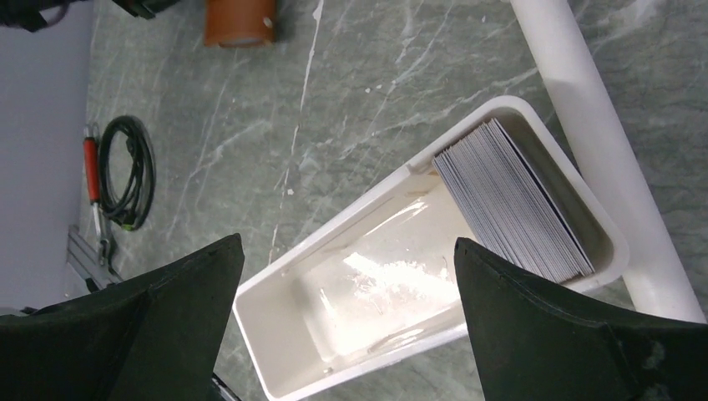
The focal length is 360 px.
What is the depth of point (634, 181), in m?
0.18
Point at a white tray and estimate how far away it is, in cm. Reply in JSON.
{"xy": [350, 305], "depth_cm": 30.8}
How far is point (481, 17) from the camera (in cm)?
23.9
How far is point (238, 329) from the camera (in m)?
0.41
